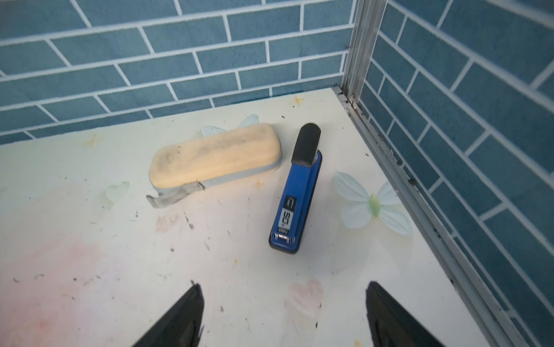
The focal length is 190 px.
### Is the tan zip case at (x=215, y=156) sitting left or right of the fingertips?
left

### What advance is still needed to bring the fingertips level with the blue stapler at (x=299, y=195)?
13.7 cm

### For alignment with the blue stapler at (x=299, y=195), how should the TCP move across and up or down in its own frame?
2.2 cm to the right and 3.1 cm down

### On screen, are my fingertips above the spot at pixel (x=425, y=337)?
yes

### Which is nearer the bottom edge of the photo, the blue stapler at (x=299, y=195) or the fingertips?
the fingertips

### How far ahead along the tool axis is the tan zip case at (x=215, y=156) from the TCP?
18.8 cm

